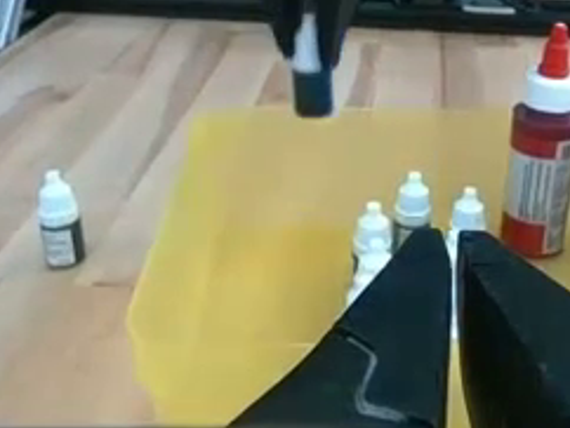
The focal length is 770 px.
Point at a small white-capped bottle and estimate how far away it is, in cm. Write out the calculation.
Location: (62, 243)
Edge pixels: (51, 170), (67, 267)
Size in pixels = √((67 - 51)² + (267 - 170)²) = 98 px
Real size ≈ 4.9 cm
Depth = focal length · real size / size in pixels = 770 · 4.9 / 98 = 38.5 cm
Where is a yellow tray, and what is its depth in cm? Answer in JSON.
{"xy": [236, 306], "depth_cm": 35.6}
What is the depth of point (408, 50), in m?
0.698
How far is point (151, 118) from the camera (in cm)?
53.9
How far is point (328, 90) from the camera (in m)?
0.363
